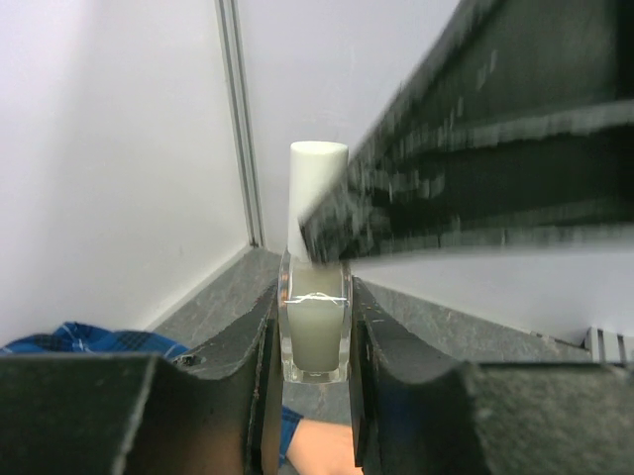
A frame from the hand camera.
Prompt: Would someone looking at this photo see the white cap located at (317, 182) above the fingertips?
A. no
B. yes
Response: B.

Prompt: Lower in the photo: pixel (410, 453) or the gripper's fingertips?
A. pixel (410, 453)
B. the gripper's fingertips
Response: A.

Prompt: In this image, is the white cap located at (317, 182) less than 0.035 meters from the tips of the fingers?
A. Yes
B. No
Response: B.

